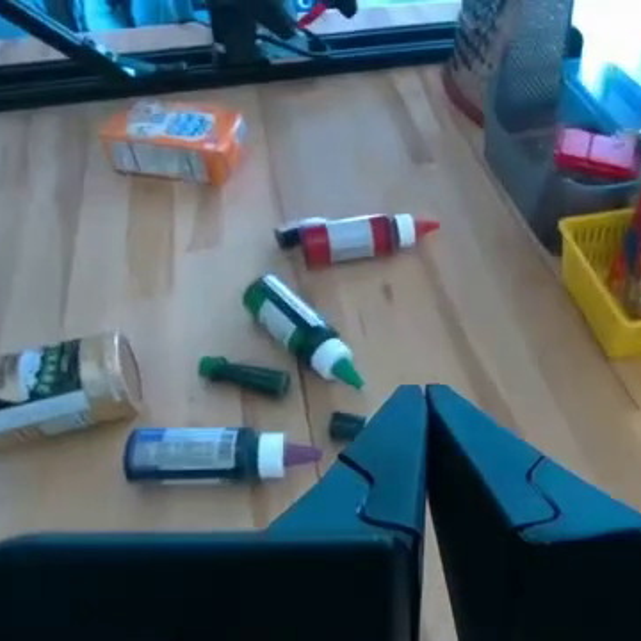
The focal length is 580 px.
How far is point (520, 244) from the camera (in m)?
0.518
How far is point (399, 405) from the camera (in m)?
0.095
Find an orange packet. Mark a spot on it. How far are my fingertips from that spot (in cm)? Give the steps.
Where the fingertips would meet: pixel (435, 415), depth ≈ 10.9 cm
Orange packet: pixel (171, 139), depth ≈ 54.6 cm
Ahead = object depth - fingertip depth = 54.6 - 10.9 = 43.7 cm
Right of the fingertips ≈ -20.7 cm
Down from the fingertips ≈ -18.6 cm
Distance = sqrt(ahead^2 + right^2 + down^2) = sqrt(43.7^2 + (-20.7)^2 + (-18.6)^2) = 51.8 cm
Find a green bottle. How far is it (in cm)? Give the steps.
Pixel: (278, 308)
Edge pixels: (291, 352), (321, 317)
Apparent size = sqrt((321 - 291)^2 + (352 - 317)^2) = 46 px
Real size ≈ 3.3 cm
Depth = focal length * real size / apparent size = 580 * 3.3 / 46 = 41.6 cm
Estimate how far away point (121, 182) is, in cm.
57.3
